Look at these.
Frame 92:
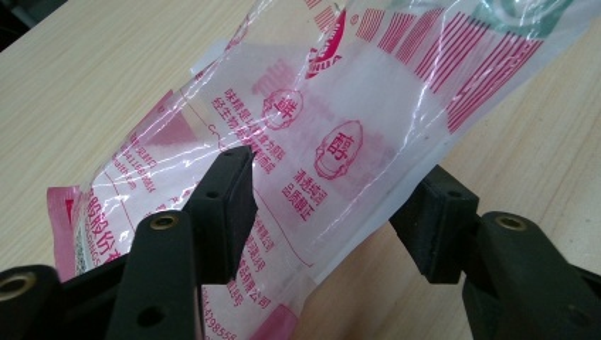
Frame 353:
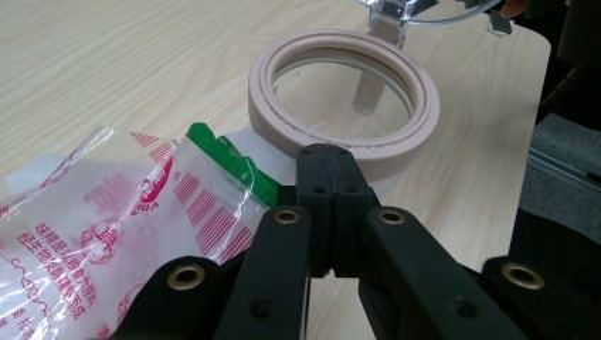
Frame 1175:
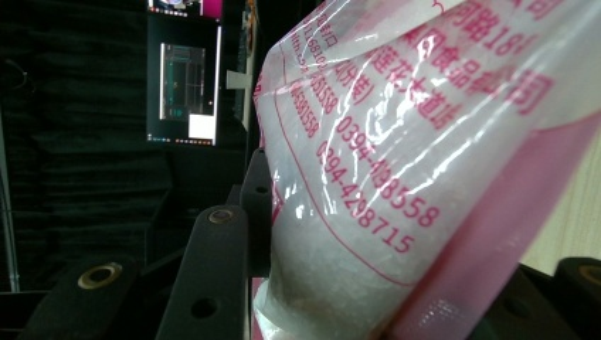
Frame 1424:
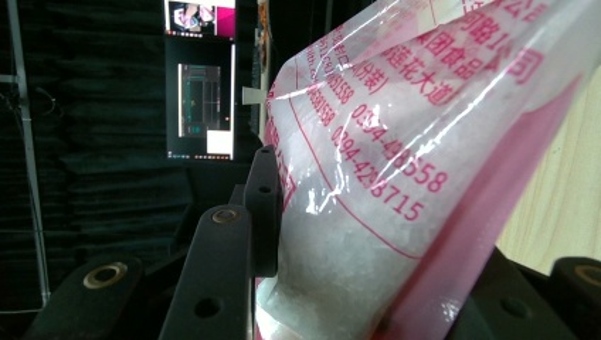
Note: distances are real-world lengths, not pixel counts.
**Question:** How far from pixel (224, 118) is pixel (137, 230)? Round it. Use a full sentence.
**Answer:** The segment joining pixel (137, 230) and pixel (224, 118) has a length of 45 inches.

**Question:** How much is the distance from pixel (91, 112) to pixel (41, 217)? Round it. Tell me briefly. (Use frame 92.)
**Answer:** The Euclidean distance from pixel (91, 112) to pixel (41, 217) measures 3 inches.

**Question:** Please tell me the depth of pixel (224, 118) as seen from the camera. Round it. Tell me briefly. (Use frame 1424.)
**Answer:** The distance between the lens and pixel (224, 118) is 73 inches.

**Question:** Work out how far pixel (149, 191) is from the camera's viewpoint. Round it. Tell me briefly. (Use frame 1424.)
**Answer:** The depth of pixel (149, 191) is 88 inches.

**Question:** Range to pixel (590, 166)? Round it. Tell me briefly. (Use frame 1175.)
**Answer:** The camera is separated from pixel (590, 166) by 7 inches.

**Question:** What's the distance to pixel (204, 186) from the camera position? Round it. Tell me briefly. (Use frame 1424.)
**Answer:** Pixel (204, 186) appears at a camera distance of 81 inches.

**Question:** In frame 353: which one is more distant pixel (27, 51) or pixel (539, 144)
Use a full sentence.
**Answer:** Checking pixel (27, 51) against pixel (539, 144), the farther from the camera turns out to be pixel (539, 144).

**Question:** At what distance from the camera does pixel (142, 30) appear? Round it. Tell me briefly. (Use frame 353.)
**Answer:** The distance from the camera to pixel (142, 30) is 11 inches.

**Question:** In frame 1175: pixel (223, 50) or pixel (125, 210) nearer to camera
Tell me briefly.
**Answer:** Depth-wise, of pixel (223, 50) and pixel (125, 210), the nearer is pixel (223, 50).

